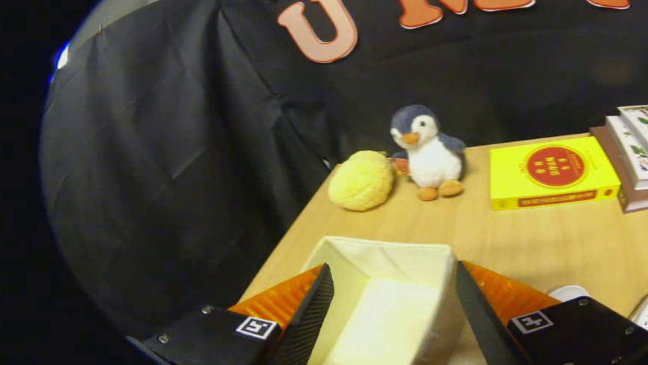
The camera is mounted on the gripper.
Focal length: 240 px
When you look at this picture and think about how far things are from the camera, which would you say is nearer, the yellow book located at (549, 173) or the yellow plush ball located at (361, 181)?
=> the yellow book
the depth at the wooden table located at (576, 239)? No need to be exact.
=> around 9in
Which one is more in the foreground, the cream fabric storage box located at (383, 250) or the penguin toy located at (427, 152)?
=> the cream fabric storage box
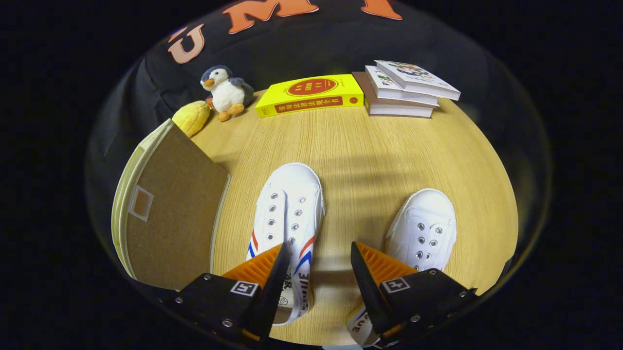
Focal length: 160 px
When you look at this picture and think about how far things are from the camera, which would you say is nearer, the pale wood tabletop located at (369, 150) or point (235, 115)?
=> the pale wood tabletop located at (369, 150)
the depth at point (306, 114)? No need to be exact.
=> around 13in
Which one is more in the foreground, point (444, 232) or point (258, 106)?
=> point (444, 232)
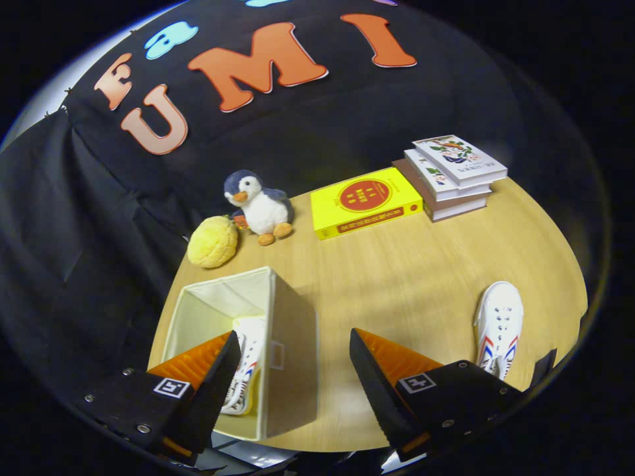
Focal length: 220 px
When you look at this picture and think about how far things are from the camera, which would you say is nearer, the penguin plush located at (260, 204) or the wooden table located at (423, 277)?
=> the wooden table
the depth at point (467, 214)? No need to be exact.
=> around 17in
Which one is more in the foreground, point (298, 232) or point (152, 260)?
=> point (298, 232)
